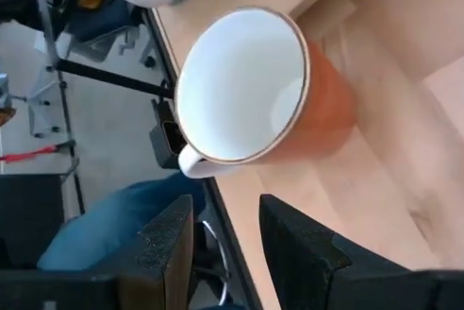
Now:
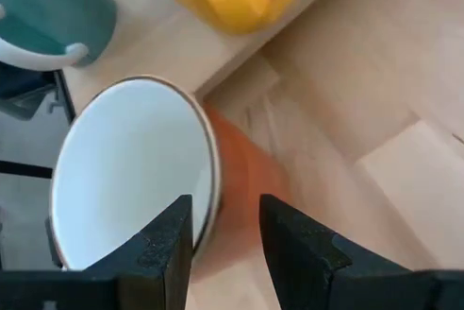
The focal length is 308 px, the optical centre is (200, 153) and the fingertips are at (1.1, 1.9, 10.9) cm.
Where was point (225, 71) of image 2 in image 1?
[307, 3]
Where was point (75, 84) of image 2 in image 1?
[169, 20]
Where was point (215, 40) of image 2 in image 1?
out of view
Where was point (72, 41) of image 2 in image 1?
out of view
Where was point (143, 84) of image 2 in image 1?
[253, 13]
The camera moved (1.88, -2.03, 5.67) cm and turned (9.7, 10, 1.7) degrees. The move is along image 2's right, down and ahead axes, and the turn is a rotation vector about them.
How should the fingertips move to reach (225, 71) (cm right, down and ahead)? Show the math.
Same point in image 1: (307, 3)
Lens distortion: small
Without the rotation = (307, 3) rotated by (-9.7, -10, -1.7) degrees = (242, 66)
Parallax in x = 242 - 225 = 17 px
Pixels from centre = 242 - 200 = 42 px
Depth = (focal length × move right - pixels from centre × move ahead) / parallax = (308 × 1.88 - 42 × 5.67) / 17 = (579.04 - 238.14) / 17 = 340.9 / 17 = 20.1 cm
Right of the camera = (x - centre x) × depth / focal length = (225 - 200) × 20.1 / 308 = 1.6 cm
Down from the camera = (y - centre y) × depth / focal length = (71 - 153) × 20.1 / 308 = -5.4 cm
From the fingertips = (right, down, depth) - fingertips = (1.6, -5.4, 20.1) - (1.1, 1.9, 10.9) = (0.5, -7.3, 9.2) cm
Would the fingertips close on that exact spot? no
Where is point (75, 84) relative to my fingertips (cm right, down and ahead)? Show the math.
Same point in image 1: (169, 20)
Lens distortion: small
Without the rotation = (169, 20) rotated by (-9.7, -10, -1.7) degrees = (113, 77)
Parallax in x = 113 - 75 = 38 px
Pixels from centre = 113 - 200 = -87 px
Depth = (focal length × move right - pixels from centre × move ahead) / parallax = (308 × 1.88 - (-87) × 5.67) / 38 = (579.04 - (-493.29)) / 38 = 1072.33 / 38 = 28.2 cm
Right of the camera = (x - centre x) × depth / focal length = (75 - 200) × 28.2 / 308 = -11.4 cm
Down from the camera = (y - centre y) × depth / focal length = (84 - 153) × 28.2 / 308 = -6.3 cm
From the fingertips = (right, down, depth) - fingertips = (-11.4, -6.3, 28.2) - (1.1, 1.9, 10.9) = (-12.5, -8.2, 17.3) cm
Would the fingertips close on that exact spot? no
